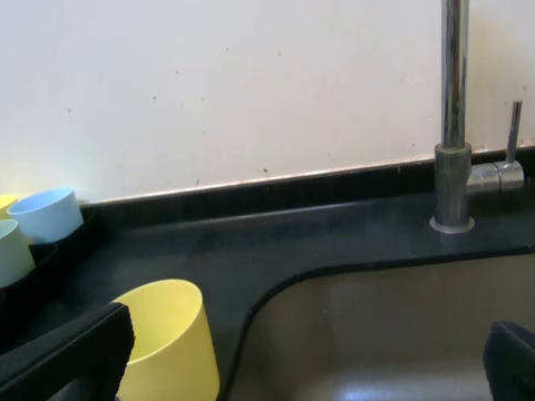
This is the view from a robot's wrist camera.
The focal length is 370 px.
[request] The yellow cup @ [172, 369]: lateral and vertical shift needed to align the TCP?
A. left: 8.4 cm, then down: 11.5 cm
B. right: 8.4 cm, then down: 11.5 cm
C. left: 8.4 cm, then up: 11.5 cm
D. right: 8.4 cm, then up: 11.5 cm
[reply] A
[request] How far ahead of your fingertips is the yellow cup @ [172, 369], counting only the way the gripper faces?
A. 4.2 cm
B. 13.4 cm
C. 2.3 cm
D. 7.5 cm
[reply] D
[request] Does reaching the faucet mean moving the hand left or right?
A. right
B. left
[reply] A
